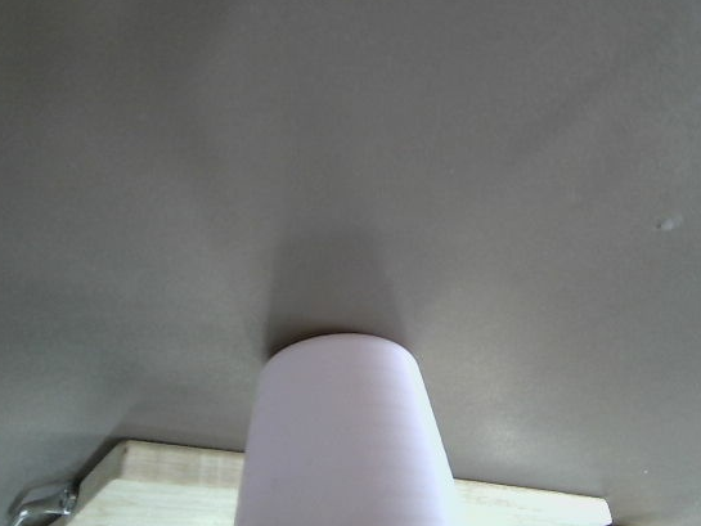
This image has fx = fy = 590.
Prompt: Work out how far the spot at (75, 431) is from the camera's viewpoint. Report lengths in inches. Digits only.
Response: 9.7

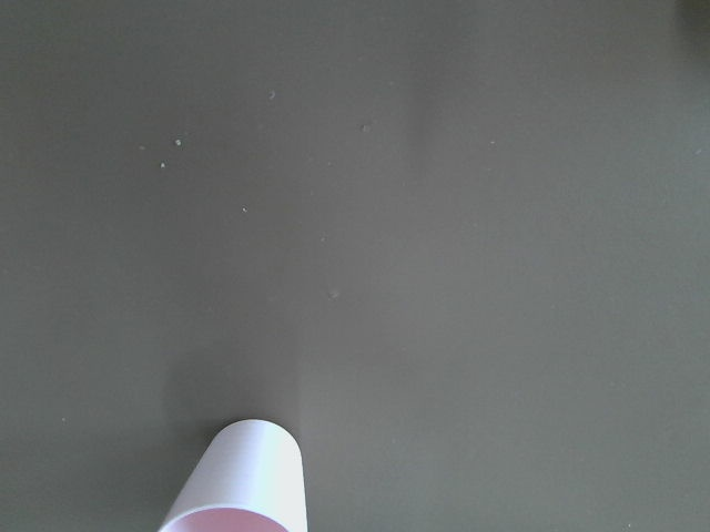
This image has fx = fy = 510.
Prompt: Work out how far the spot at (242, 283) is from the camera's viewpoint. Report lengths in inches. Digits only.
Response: 11.3

